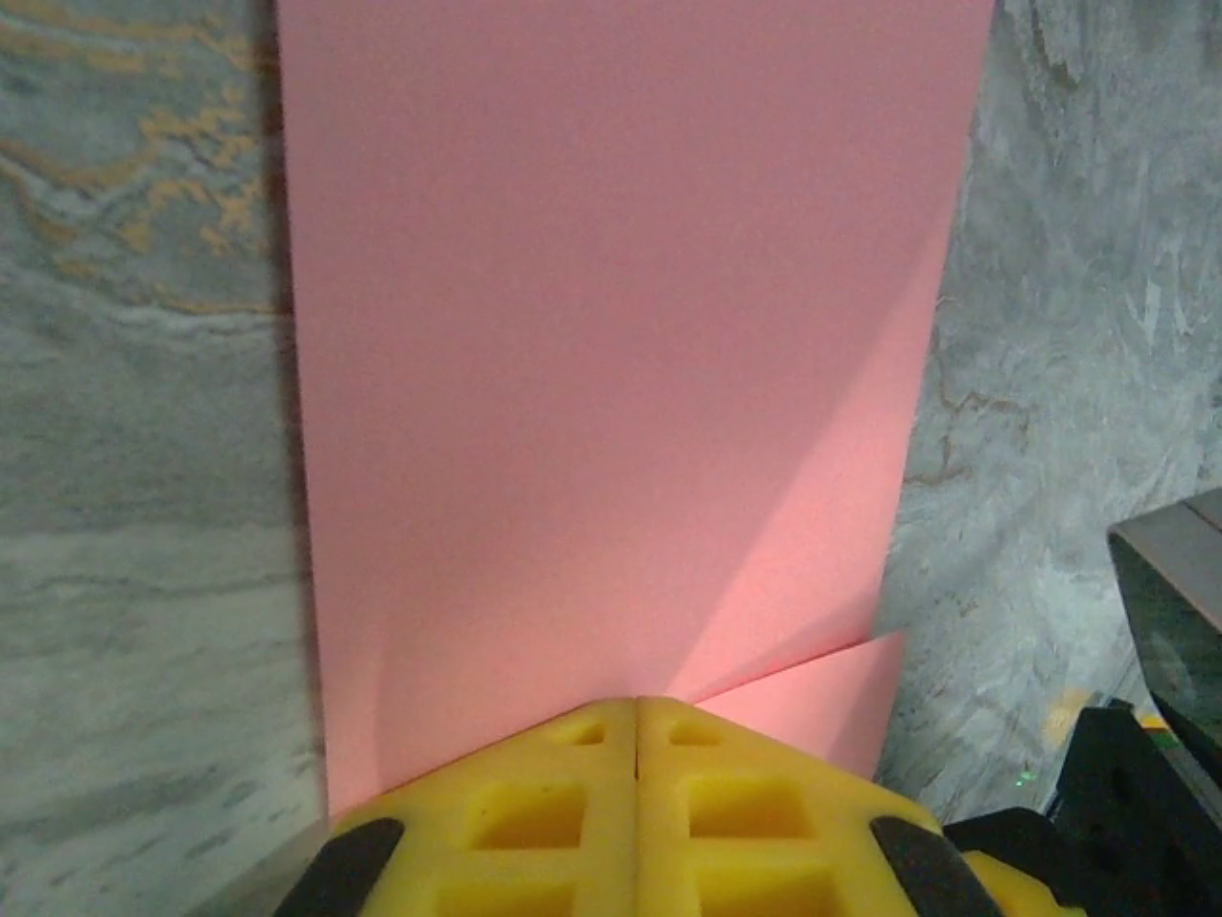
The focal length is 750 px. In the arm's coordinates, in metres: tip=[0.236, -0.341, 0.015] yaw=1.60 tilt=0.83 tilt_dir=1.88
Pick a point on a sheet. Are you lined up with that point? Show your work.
Sheet: pixel (611, 344)
Going straight down, the gripper lands at: (618, 734)
Offset right in the image: about -0.003 m
Offset up in the image: about 0.049 m
Image right, in the arm's axes = (cos(yaw), sin(yaw)) = (cos(1.60), sin(1.60)) = (-0.029, 1.000)
Image up, in the arm's axes = (-sin(yaw), cos(yaw)) = (-1.000, -0.029)
Move = offset right * image right + offset up * image up = -0.003 * (-0.029, 1.000) + 0.049 * (-1.000, -0.029) = (-0.049, -0.004) m
Target = tip + move = (0.236, -0.341) + (-0.049, -0.004) = (0.187, -0.345) m
Length of the move = sqrt((-0.049)^2 + (-0.004)^2) = 0.049 m
Lined up (within 0.02 m)? 0.049 >= 0.02, so no
